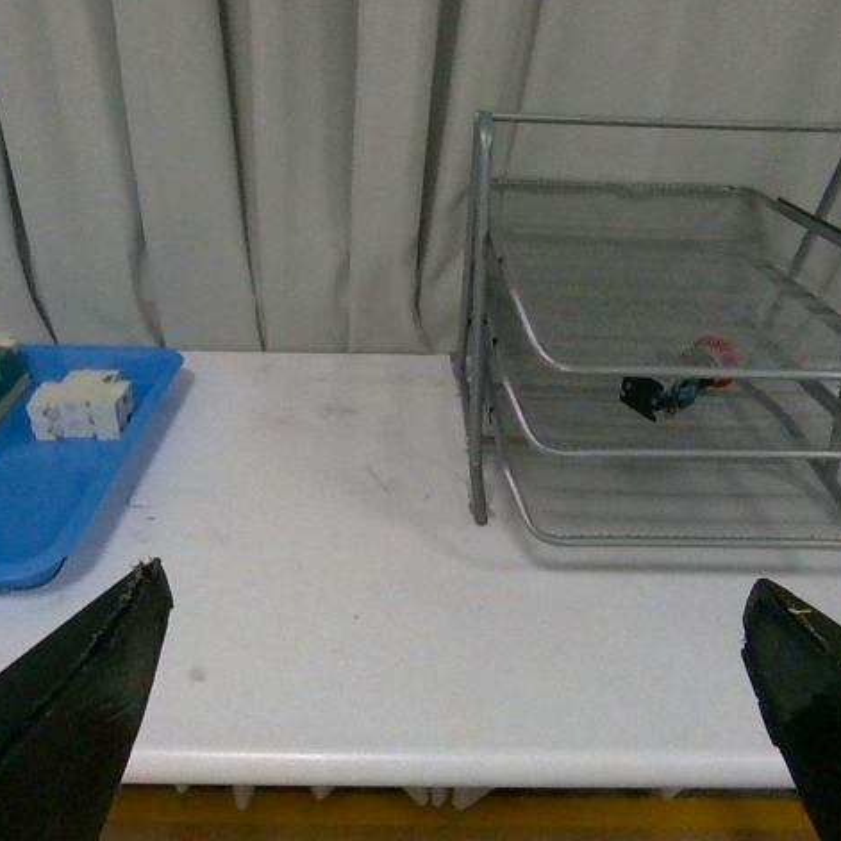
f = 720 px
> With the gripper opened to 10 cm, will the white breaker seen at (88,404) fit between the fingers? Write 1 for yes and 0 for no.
1
